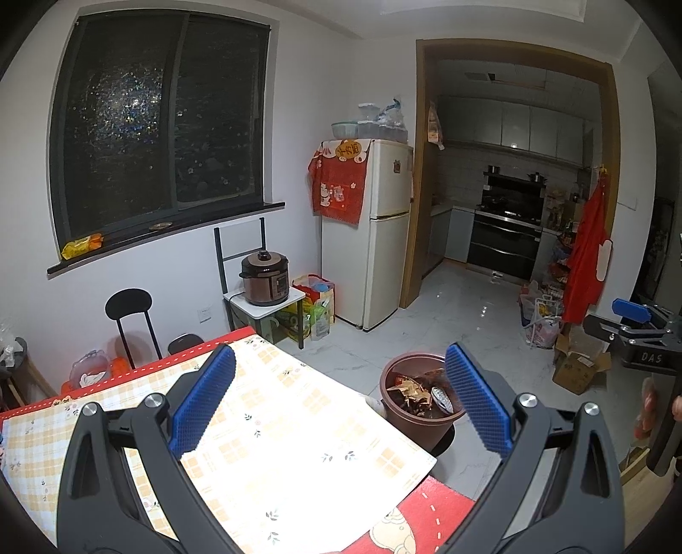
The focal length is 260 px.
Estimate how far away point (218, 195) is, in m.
1.531
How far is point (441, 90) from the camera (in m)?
2.608
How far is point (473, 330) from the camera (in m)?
2.009
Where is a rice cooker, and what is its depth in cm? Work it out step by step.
Location: (264, 274)
Edge pixels: (263, 250), (265, 305)
Apparent size = √((265 - 263)² + (305 - 250)²) = 55 px
True size ≈ 31.9 cm
Depth = focal length × true size / apparent size = 260 × 31.9 / 55 = 150.8 cm
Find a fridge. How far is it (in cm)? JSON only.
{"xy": [363, 256], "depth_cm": 178.2}
